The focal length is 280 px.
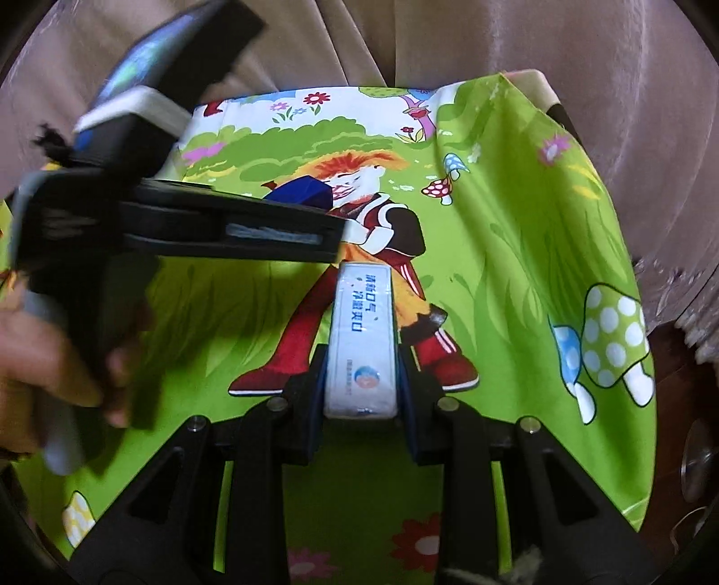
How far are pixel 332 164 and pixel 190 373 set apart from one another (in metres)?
0.237

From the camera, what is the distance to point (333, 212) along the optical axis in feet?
0.697

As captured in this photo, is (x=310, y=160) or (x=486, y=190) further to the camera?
(x=310, y=160)

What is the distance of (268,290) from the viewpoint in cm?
16.0

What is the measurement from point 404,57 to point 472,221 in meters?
0.339

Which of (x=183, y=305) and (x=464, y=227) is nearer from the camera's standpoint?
(x=183, y=305)

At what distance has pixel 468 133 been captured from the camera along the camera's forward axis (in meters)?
0.235

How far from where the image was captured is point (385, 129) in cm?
32.3

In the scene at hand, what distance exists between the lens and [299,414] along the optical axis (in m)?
0.076

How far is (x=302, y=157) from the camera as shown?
292mm

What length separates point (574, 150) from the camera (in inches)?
4.28

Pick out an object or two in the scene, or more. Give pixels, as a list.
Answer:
- dark wooden floor (683, 405)

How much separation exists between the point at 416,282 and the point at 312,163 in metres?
0.195

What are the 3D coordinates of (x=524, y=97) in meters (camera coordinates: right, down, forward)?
(0.117, -0.133, 0.141)

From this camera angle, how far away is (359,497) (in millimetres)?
87

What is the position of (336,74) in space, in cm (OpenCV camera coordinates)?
(-4.4, -34.5, 36.6)

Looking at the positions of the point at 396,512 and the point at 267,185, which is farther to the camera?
the point at 267,185

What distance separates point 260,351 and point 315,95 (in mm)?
424
